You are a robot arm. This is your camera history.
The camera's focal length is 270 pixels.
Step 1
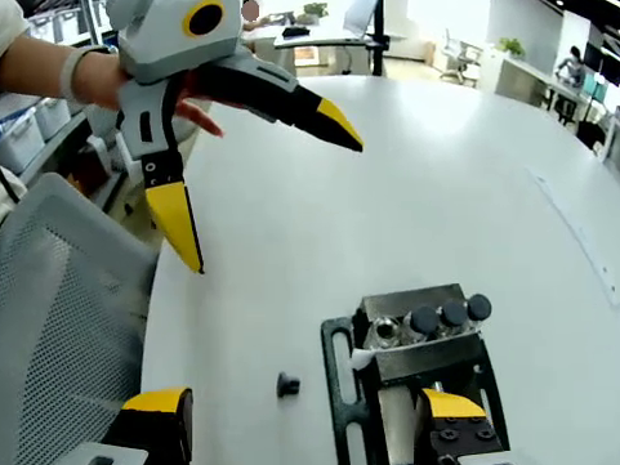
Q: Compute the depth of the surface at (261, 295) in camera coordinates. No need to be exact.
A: 233 millimetres
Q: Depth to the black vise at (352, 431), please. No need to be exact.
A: 154 millimetres
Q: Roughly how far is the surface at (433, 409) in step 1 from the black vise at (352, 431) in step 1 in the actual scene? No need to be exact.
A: 77 millimetres
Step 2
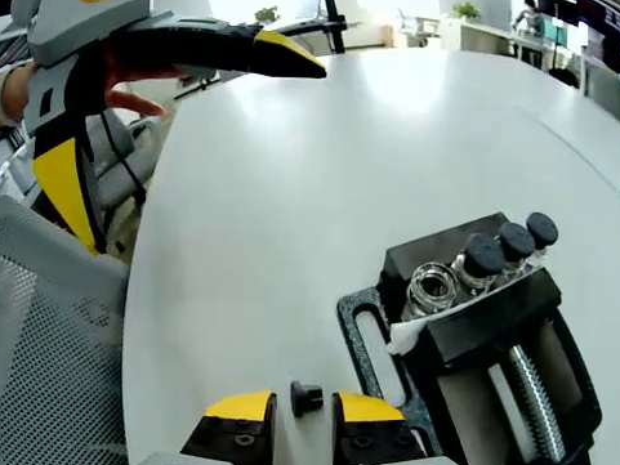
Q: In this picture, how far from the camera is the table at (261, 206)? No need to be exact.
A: 232 millimetres
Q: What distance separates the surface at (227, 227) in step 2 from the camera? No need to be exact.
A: 221 millimetres
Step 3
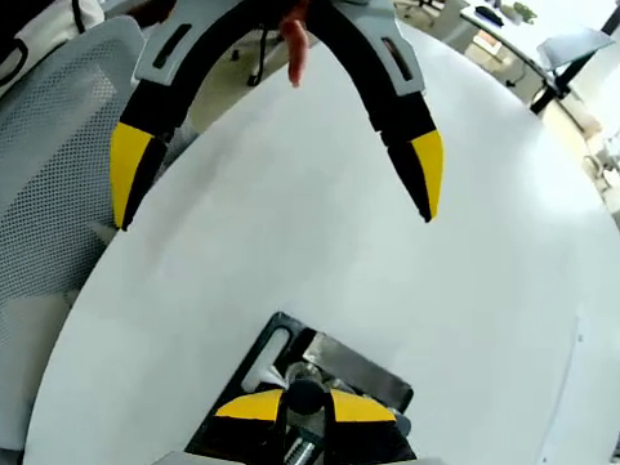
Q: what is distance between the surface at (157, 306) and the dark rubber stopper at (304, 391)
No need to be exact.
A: 145 millimetres
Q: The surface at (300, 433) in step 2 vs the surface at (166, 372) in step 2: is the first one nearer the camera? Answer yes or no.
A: yes
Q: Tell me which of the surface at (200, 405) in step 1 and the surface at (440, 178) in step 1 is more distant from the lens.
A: the surface at (440, 178) in step 1
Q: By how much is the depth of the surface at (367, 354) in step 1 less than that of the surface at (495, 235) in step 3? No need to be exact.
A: 124 millimetres
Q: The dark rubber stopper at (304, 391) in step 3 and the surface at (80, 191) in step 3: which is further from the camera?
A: the surface at (80, 191) in step 3
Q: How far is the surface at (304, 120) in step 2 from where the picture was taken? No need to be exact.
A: 339 millimetres
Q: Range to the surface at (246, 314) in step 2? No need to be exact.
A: 164 millimetres
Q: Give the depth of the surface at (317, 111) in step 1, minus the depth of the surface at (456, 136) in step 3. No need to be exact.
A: -142 millimetres
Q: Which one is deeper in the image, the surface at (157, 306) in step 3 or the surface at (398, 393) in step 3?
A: the surface at (157, 306) in step 3
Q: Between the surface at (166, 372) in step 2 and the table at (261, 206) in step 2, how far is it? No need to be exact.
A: 151 millimetres
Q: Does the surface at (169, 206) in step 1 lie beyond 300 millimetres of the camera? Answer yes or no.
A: no
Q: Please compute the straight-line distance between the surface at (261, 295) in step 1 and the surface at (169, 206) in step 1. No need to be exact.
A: 131 millimetres
